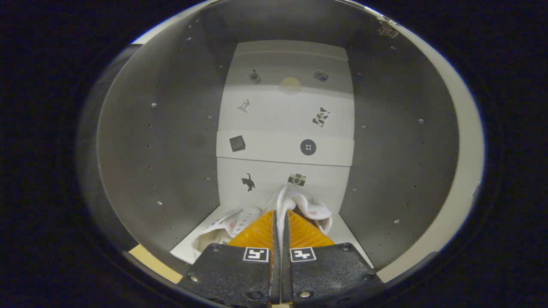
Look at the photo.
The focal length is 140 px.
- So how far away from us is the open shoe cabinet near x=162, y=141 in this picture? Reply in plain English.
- The open shoe cabinet near x=162, y=141 lies at roughly 15.3 cm from the camera.
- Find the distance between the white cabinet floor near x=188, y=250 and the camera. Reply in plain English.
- Relative to the camera, the white cabinet floor near x=188, y=250 sits at a depth of 15.4 cm.
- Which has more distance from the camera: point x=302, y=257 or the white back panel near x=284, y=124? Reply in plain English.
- In this photo, of the white back panel near x=284, y=124 and point x=302, y=257, the more distant one is the white back panel near x=284, y=124.
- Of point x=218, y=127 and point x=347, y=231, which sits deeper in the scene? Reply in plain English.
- Between point x=218, y=127 and point x=347, y=231, the one lying at greater depth is point x=218, y=127.
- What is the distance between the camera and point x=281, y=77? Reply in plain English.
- From the viewpoint of this photo, point x=281, y=77 is 30.3 cm away.
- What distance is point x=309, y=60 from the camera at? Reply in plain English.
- The depth of point x=309, y=60 is 29.1 cm.
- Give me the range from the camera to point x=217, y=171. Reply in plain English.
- Point x=217, y=171 lies at roughly 34.2 cm from the camera.
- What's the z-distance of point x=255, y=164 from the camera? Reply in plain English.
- In camera coordinates, point x=255, y=164 has a depth of 33.2 cm.
